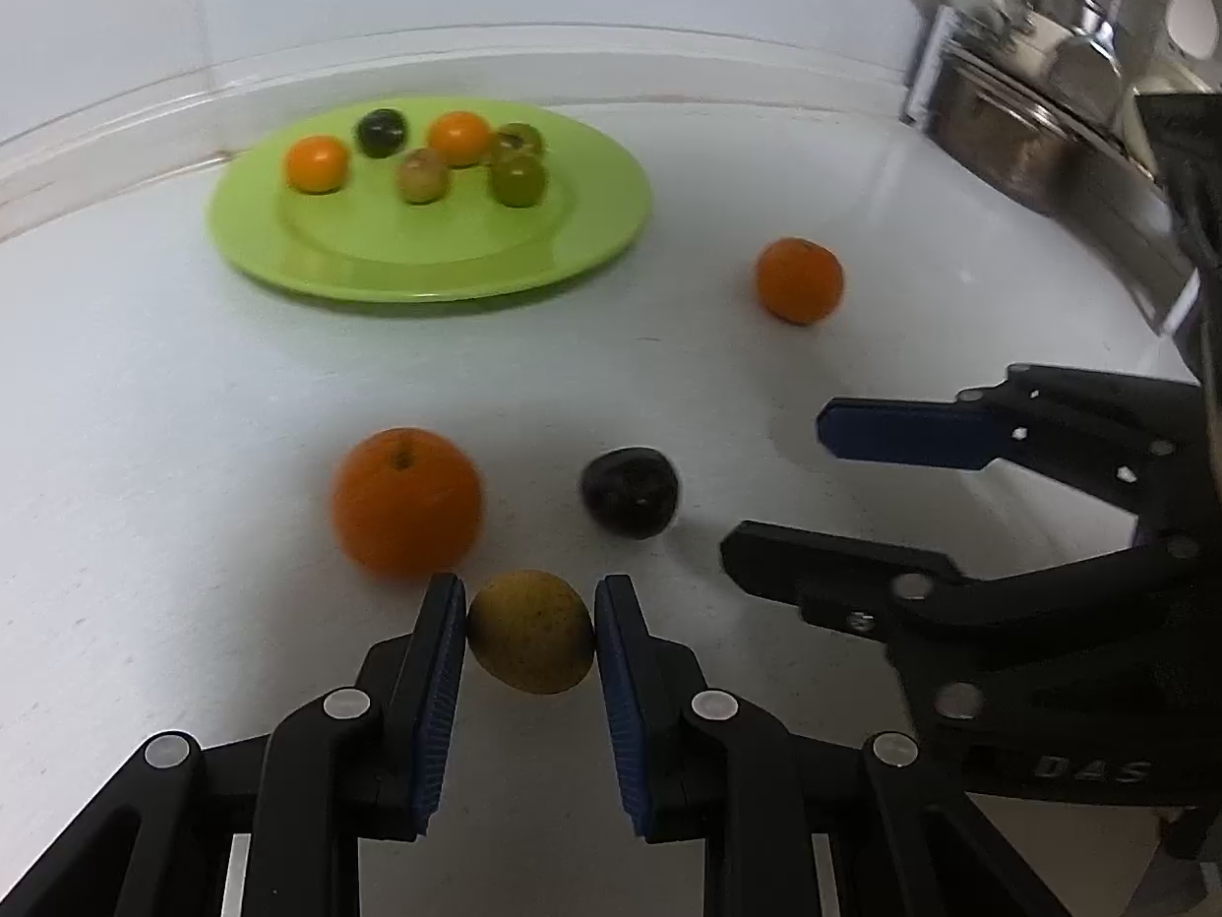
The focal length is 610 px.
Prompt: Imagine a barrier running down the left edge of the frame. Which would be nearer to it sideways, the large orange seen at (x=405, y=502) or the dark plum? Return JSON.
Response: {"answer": "the large orange"}

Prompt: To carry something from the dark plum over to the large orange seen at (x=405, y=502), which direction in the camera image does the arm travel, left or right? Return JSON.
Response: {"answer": "left"}

